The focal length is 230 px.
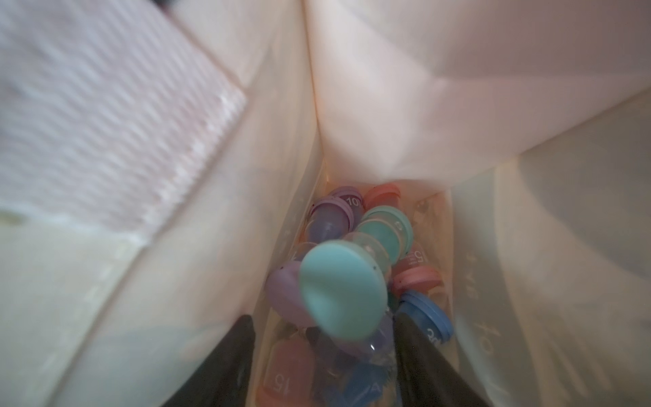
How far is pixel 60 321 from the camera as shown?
0.149 ft

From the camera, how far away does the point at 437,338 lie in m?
0.166

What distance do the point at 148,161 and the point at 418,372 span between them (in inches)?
3.62

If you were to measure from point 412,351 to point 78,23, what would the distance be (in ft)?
0.359

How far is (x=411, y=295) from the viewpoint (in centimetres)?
18.3

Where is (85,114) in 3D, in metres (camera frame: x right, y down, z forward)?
(-0.042, -0.014, 0.041)

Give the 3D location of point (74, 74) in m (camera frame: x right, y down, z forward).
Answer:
(-0.042, -0.020, 0.039)

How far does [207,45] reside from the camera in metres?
0.052

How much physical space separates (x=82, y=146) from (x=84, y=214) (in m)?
0.012

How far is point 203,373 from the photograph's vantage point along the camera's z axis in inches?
2.53

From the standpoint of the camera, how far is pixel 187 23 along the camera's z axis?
0.157 ft

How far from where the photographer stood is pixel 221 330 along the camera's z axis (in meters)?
0.099

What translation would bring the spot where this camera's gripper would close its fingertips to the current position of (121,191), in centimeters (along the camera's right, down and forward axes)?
(-4.1, -5.2, -4.9)

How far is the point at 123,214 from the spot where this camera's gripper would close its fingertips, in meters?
0.079

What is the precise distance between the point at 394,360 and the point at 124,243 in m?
0.178

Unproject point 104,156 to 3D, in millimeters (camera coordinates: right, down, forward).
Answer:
(-41, -8, 43)

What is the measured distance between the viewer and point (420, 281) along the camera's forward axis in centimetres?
18.9

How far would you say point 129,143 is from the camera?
0.045 meters
